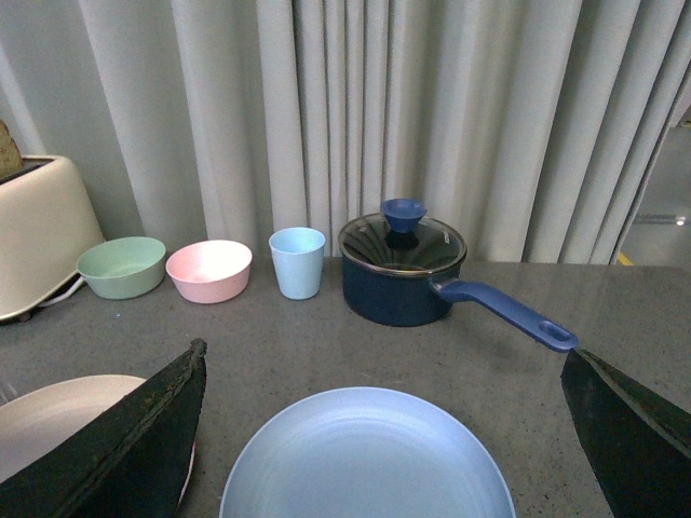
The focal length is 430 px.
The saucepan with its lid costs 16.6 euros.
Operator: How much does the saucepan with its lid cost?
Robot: The saucepan with its lid costs 16.6 euros.
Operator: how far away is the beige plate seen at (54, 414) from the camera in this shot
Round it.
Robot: About 41 cm.
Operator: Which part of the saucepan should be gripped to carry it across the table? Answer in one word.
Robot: Handle
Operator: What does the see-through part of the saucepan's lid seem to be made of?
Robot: Clear glass
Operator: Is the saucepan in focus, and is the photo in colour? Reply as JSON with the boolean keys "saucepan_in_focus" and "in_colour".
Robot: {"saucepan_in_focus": true, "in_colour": true}
